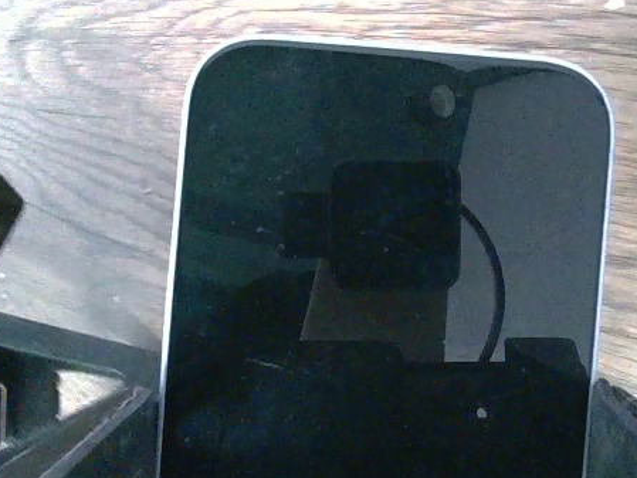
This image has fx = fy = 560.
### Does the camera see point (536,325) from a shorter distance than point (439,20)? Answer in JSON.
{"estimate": true}

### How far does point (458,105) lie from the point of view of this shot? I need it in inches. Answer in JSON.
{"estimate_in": 3.5}

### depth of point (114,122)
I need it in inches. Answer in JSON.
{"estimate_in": 12.1}

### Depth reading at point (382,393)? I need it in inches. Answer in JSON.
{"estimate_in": 3.5}

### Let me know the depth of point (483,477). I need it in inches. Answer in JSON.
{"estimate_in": 3.4}

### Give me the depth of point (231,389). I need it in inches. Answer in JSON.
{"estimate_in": 3.6}

